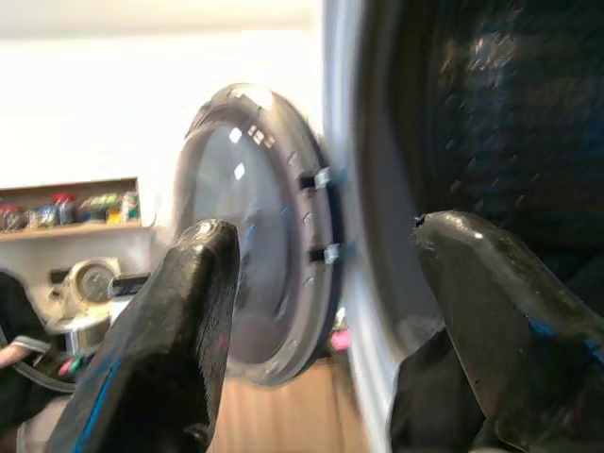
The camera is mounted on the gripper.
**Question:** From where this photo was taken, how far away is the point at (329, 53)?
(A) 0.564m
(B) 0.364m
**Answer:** B

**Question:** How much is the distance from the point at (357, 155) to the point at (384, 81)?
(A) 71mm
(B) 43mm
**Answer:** A

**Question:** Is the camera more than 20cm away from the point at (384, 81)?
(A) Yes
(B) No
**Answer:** A

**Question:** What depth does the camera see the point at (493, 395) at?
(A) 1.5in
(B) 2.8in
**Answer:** B

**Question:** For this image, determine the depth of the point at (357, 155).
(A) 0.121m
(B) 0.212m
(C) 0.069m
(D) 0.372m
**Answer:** D

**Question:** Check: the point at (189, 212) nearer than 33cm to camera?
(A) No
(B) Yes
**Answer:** A

